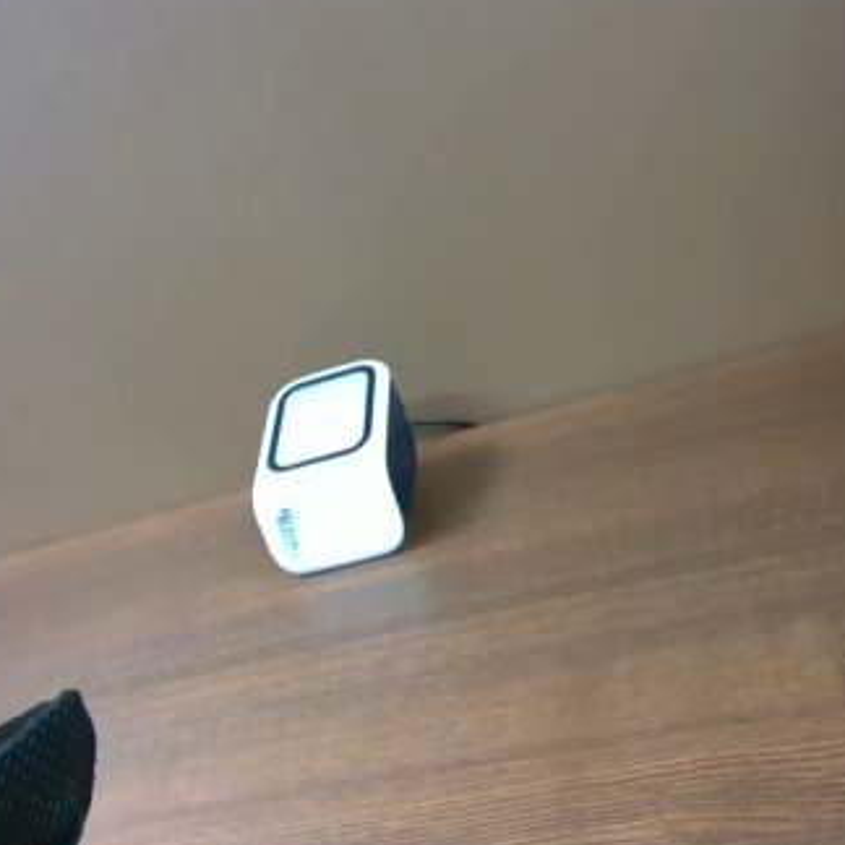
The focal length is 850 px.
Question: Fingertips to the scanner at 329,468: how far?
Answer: I estimate 42.4 centimeters.

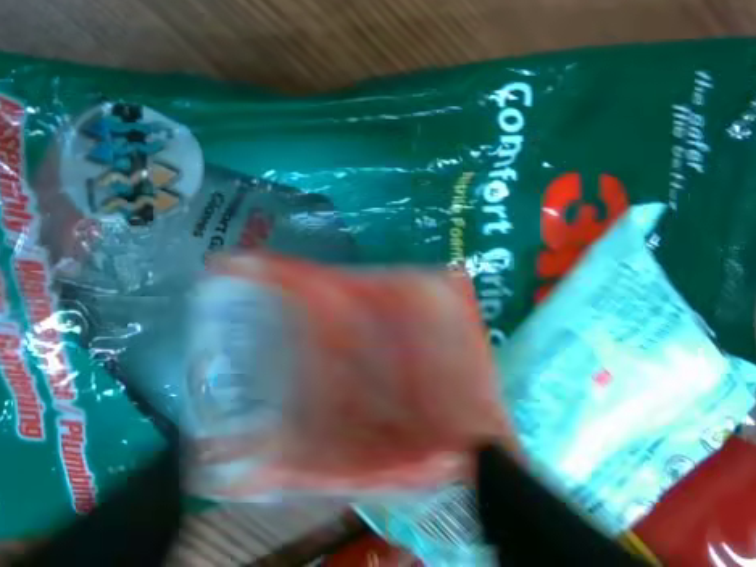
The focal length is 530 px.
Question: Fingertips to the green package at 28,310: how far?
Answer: I estimate 8.4 centimeters.

